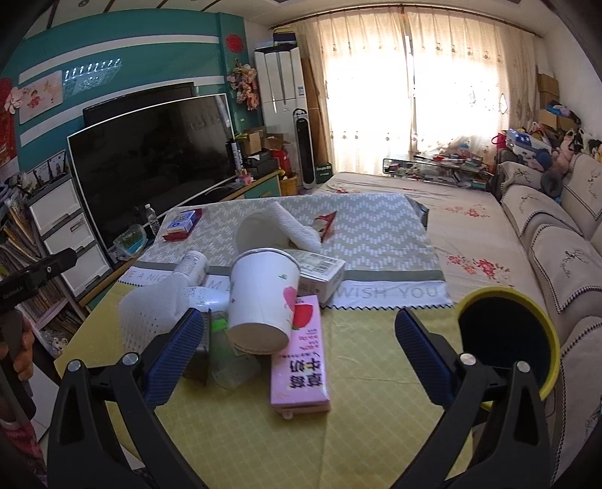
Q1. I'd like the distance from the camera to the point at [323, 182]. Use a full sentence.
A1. From the viewpoint of this photo, the point at [323, 182] is 9.2 feet away.

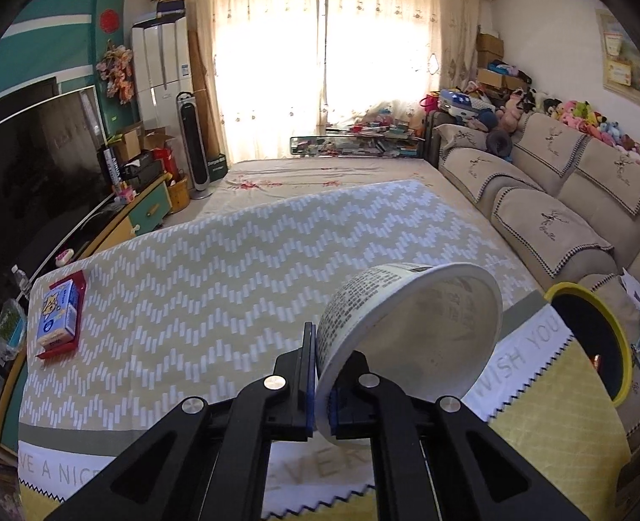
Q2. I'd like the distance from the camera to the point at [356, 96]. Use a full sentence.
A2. From the viewpoint of this photo, the point at [356, 96] is 7.5 feet away.

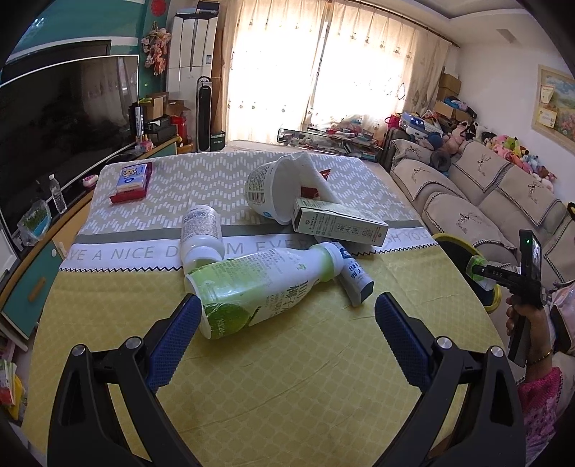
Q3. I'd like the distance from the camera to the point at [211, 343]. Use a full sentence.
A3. From the viewpoint of this photo, the point at [211, 343] is 0.6 feet away.

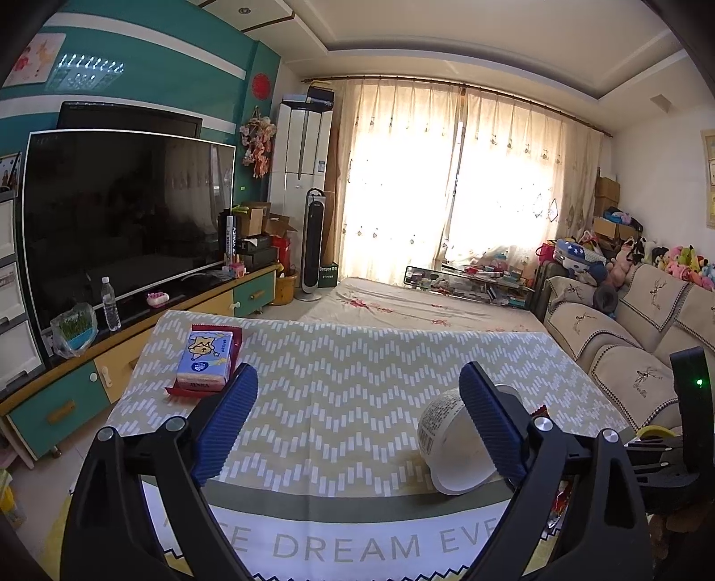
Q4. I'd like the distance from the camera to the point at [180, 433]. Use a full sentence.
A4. From the viewpoint of this photo, the point at [180, 433] is 0.2 feet away.

